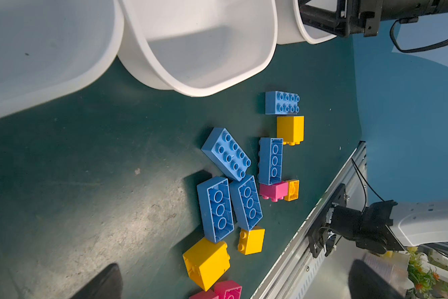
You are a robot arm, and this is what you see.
Relative to the end effector, the yellow brick near [206, 259] falls on the left.
For the fingertips to be even with the small blue brick near [271, 145], the arm must advance 22.7 cm.
The gripper's remaining advance to be level with the yellow brick near [206, 259] is 10.2 cm.
To line the gripper up with the small blue brick near [271, 145], it needs to move 5.7 cm to the right.
